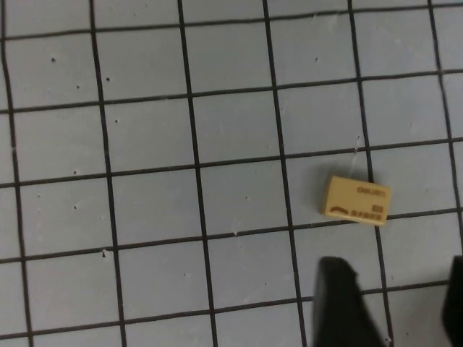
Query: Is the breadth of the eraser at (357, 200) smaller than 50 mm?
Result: yep
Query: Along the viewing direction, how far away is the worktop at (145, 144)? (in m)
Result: It's roughly 0.238 m from the lens.
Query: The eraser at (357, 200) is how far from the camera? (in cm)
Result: The eraser at (357, 200) sits about 23.0 cm away.
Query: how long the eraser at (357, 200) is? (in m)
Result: Probably 0.034 m.
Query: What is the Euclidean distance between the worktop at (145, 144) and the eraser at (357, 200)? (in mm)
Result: approx 117 mm
